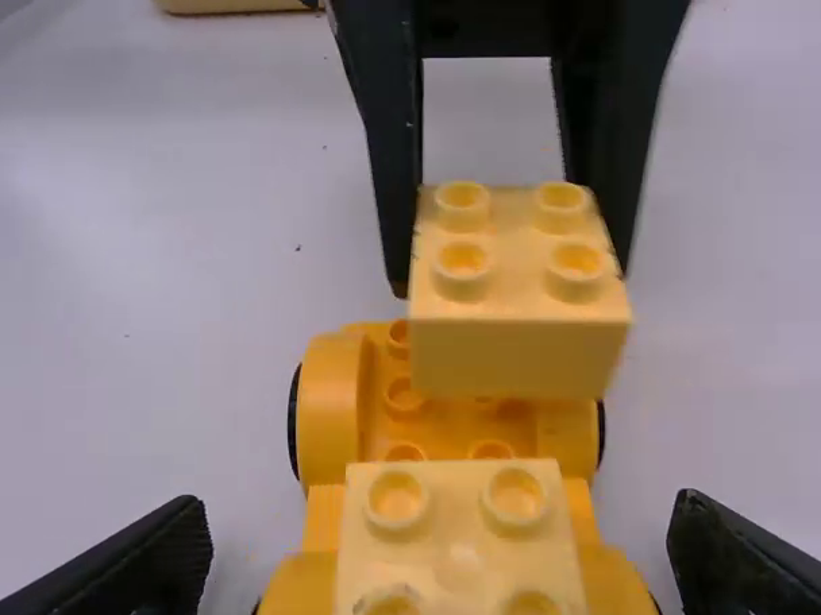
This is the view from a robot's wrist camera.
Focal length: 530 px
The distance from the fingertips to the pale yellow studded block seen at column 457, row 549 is 3 cm.
